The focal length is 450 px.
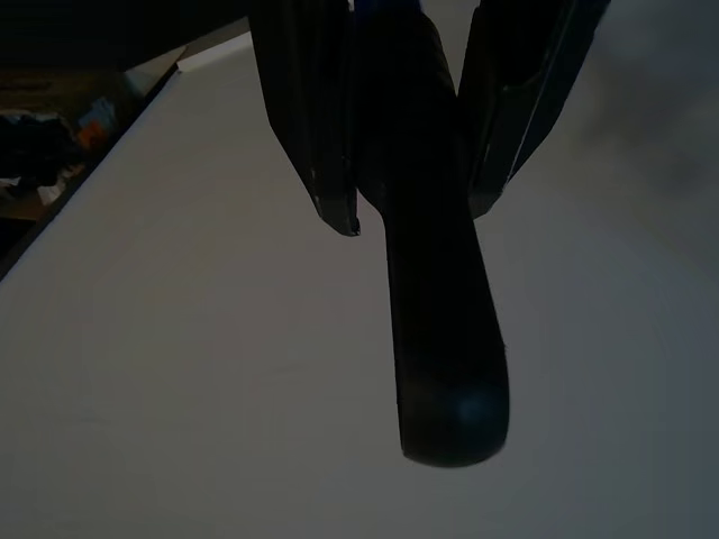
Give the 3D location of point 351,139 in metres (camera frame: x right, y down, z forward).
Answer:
(-0.001, -0.023, 0.073)

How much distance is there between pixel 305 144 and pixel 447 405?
4.5cm

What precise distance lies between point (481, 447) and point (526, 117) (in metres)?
0.049

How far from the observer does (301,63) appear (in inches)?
2.44

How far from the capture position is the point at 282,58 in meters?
0.063

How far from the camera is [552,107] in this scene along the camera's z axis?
6.8cm

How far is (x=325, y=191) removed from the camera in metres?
0.081

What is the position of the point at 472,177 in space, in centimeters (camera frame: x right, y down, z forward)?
(2.0, -1.7, 7.8)

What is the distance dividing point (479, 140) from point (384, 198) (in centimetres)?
2.1

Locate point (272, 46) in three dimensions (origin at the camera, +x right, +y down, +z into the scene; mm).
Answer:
(-12, -33, 63)

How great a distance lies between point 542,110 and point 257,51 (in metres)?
0.044

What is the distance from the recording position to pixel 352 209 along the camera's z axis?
0.283 feet

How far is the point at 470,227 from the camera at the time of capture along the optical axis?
6.3 centimetres

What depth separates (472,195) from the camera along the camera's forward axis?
0.266ft

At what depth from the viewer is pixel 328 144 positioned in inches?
2.76

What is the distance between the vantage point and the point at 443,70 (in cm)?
7.7
